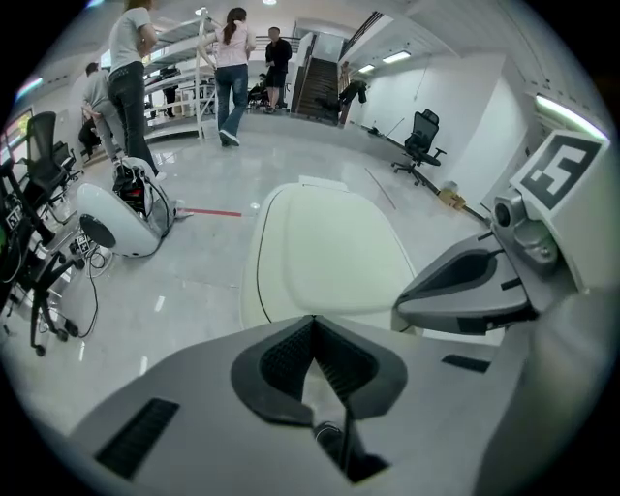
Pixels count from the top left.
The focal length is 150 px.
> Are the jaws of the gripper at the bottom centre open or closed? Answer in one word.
Closed
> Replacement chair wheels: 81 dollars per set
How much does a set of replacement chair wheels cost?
A set of replacement chair wheels costs 81 dollars.
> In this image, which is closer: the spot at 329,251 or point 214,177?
The spot at 329,251, by the look of it.
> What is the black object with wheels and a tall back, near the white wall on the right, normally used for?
It is an office chair, normally used for sitting at a desk.
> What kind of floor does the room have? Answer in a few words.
A shiny, light grey floor
